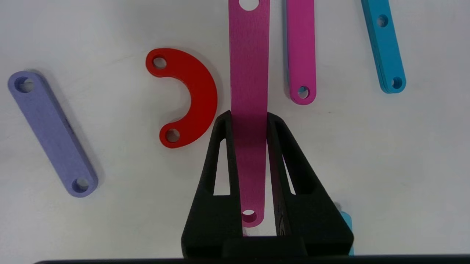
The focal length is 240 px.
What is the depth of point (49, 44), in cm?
15.4
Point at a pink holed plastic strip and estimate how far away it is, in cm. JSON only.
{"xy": [248, 22], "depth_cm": 10.6}
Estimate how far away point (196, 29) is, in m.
0.168
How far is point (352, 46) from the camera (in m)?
0.189
